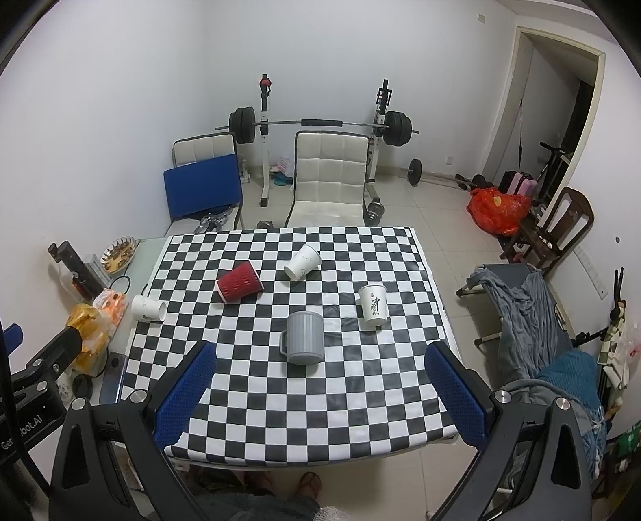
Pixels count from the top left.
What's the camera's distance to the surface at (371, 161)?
Around 232.2 centimetres.
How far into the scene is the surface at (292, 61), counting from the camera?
Around 165.4 centimetres.
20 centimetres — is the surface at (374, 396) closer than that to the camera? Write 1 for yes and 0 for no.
0
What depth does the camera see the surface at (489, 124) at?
Around 215.4 centimetres.
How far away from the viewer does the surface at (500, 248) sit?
Around 202.8 centimetres.
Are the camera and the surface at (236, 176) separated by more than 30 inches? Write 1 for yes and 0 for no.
1
